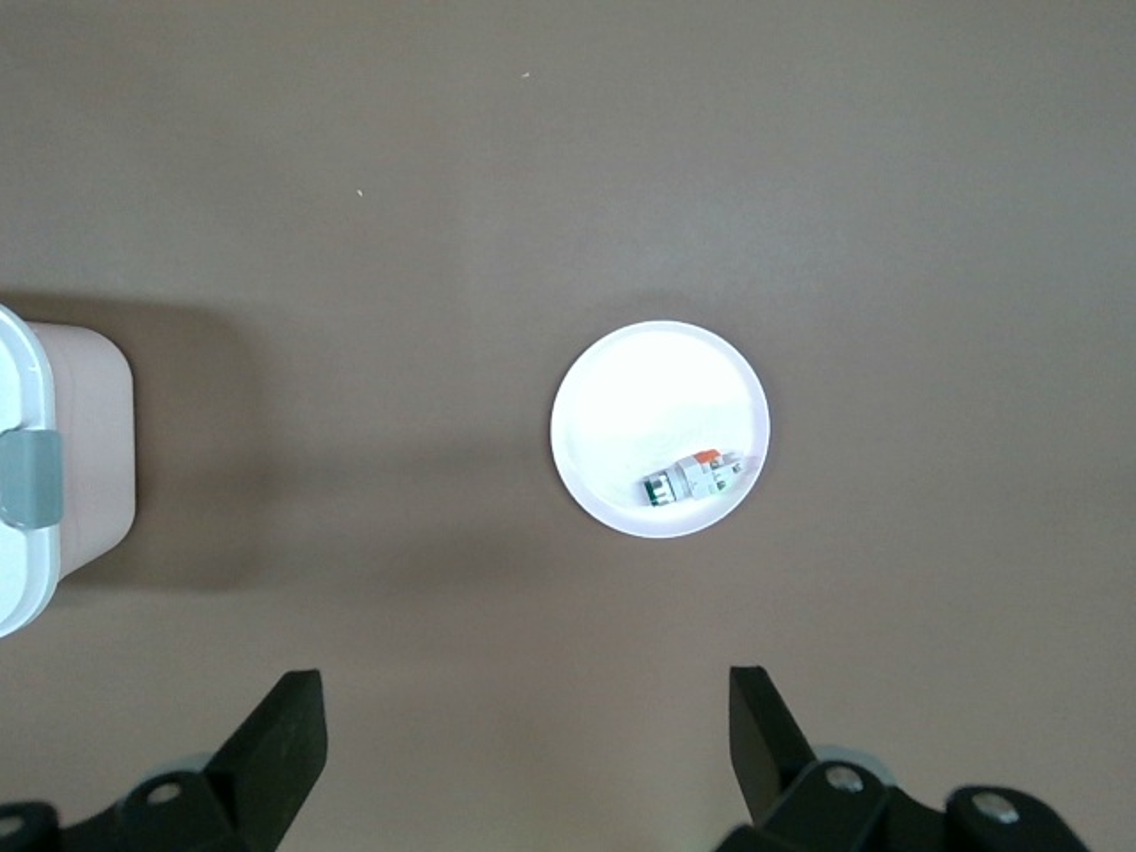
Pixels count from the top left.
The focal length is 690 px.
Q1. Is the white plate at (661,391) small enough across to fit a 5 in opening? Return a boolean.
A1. False

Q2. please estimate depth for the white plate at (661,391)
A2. Roughly 59 cm

